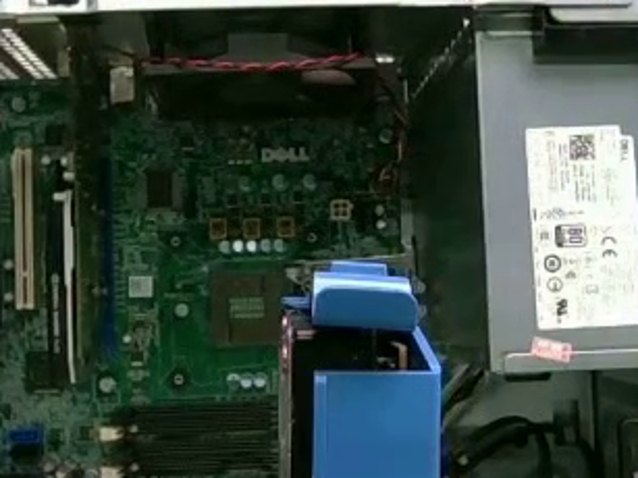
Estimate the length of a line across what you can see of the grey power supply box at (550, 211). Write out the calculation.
Physical size ≈ 12.8 cm
Edge pixels: (540, 29), (559, 366)
Apparent size = √((559 − 540)² + (366 − 29)²) = 338 px
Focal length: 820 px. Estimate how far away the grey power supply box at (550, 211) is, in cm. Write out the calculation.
Distance from the camera = focal length × physical size ÷ apparent size = 820 × 12.8 ÷ 338 = 31.1 cm
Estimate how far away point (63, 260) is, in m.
0.378
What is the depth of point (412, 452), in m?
0.119
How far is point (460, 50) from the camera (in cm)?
34.2
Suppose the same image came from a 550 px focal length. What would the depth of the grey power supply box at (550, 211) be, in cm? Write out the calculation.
Distance from the camera = focal length × physical size ÷ apparent size = 550 × 12.8 ÷ 338 = 20.8 cm
